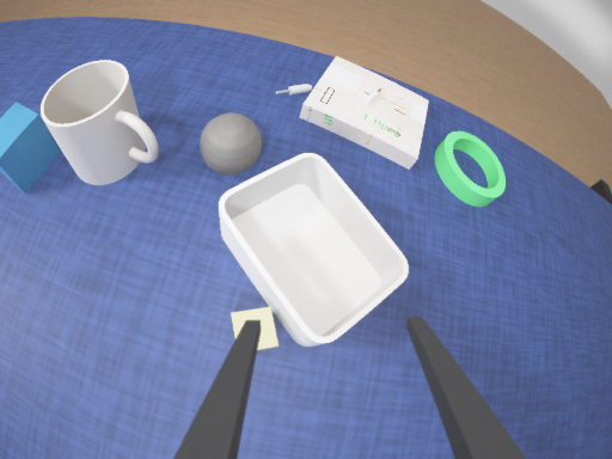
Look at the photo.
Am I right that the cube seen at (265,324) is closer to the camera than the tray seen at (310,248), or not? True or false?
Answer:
True.
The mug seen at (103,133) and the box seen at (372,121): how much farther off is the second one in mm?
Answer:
It's 123 millimetres farther away.
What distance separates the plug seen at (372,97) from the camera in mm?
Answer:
About 337 millimetres.
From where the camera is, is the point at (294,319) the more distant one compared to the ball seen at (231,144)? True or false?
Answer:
False.
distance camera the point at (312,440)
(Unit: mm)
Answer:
Its depth is about 207 millimetres.
